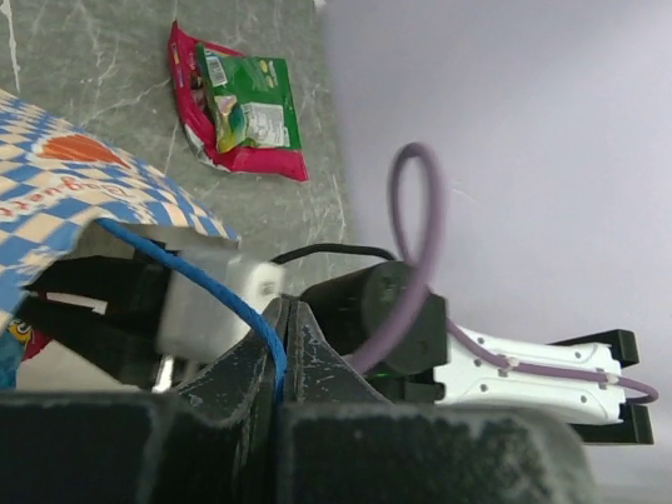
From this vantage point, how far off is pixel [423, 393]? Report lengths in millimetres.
Roughly 331 millimetres from the viewpoint.
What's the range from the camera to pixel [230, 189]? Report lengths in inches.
It's 27.0 inches away.
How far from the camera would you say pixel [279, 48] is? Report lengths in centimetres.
85.0 centimetres, roughly.
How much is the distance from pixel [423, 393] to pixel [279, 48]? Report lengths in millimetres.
That's roughly 705 millimetres.
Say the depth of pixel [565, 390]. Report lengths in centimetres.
Estimated at 37.8 centimetres.
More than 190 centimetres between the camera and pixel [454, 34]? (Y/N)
N
